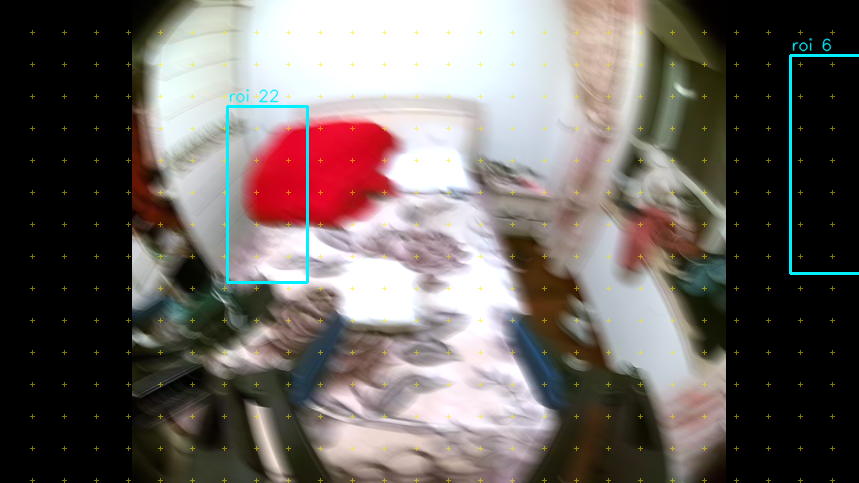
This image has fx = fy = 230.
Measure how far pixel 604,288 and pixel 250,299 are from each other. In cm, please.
221.5
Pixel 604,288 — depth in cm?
129.8
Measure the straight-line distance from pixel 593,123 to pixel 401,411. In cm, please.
202.1
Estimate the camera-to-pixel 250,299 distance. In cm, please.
86.0
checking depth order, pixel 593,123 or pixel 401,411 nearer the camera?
pixel 401,411
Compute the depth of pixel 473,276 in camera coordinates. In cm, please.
112.1
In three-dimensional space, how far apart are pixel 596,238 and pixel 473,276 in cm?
116.1
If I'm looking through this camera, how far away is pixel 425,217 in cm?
143.3
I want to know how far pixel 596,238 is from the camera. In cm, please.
142.8
